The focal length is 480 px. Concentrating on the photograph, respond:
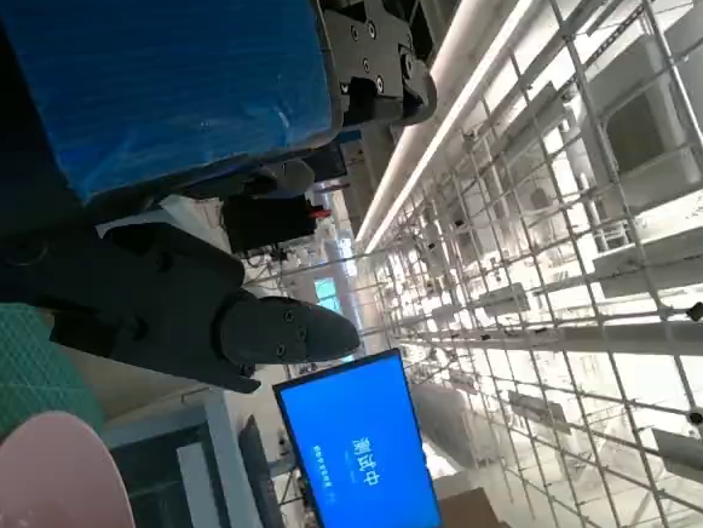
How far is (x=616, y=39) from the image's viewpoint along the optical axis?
274.2cm

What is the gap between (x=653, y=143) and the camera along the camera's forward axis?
8.715 feet

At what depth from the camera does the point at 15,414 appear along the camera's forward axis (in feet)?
1.330

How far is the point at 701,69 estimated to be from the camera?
2.285m

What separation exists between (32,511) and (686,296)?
3340 mm

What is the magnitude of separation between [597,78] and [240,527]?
3.102m

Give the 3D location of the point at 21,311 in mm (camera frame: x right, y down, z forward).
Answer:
(-320, 46, 450)

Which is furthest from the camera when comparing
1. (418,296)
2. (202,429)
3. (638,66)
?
(418,296)

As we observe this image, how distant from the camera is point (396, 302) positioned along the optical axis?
19.453 ft

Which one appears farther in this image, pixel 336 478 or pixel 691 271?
pixel 691 271

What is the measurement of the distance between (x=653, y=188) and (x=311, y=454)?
258.3cm

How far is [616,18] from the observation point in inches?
109.21

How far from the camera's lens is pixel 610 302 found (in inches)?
134.42

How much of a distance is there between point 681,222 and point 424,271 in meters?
3.457

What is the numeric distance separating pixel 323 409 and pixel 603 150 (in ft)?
8.731

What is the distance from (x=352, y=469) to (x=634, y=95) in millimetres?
2570

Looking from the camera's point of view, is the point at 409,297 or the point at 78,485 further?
the point at 409,297

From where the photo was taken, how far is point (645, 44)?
8.306 ft

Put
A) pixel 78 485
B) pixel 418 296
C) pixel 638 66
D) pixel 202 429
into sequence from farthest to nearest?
pixel 418 296, pixel 638 66, pixel 202 429, pixel 78 485

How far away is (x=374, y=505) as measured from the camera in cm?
120.1

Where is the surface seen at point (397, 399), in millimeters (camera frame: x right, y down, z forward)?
(117, 344, 1204)

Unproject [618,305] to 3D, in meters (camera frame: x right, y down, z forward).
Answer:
(1.868, 0.293, 3.321)

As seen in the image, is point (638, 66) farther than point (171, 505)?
Yes
